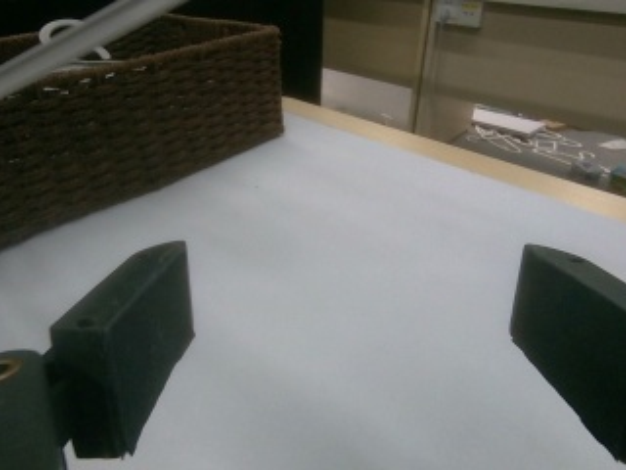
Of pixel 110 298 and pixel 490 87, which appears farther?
pixel 490 87

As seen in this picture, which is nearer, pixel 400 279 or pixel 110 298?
pixel 110 298

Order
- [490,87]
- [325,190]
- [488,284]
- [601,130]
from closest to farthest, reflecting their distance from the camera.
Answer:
[488,284], [325,190], [601,130], [490,87]

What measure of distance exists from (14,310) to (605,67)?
1.682 meters

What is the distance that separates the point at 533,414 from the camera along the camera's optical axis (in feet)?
0.743

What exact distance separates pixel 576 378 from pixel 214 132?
429 mm

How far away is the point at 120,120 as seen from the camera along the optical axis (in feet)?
1.233

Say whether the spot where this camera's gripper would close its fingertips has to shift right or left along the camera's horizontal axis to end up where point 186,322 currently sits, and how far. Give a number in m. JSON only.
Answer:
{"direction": "left", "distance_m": 0.038}

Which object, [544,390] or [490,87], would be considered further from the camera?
[490,87]

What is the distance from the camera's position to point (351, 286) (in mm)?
309

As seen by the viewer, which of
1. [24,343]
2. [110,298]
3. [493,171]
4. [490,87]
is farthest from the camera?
[490,87]

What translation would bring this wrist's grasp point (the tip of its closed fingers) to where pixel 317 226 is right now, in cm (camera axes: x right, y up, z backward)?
(-0.5, 1.4, -26.0)

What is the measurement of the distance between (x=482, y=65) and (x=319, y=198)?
4.925 ft

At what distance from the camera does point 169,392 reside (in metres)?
0.237

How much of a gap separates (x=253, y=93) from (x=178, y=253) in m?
0.421

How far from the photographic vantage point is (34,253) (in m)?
0.341

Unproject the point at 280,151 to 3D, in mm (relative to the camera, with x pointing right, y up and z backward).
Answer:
(-38, 97, -498)

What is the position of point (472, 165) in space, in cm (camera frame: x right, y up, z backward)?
(19.0, 8.3, -50.7)

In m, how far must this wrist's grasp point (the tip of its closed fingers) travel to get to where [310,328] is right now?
0.173

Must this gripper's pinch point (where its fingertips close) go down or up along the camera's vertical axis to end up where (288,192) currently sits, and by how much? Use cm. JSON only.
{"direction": "up", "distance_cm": 4.8}

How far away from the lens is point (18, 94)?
31.4 cm

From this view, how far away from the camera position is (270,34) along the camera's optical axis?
46.7cm

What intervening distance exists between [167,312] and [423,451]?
17.5 centimetres

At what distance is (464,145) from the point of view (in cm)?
217.5

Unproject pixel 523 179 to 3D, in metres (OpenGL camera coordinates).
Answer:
(0.240, 0.064, -0.484)

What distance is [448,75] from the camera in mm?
1735

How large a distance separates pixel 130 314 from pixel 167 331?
0.64 inches
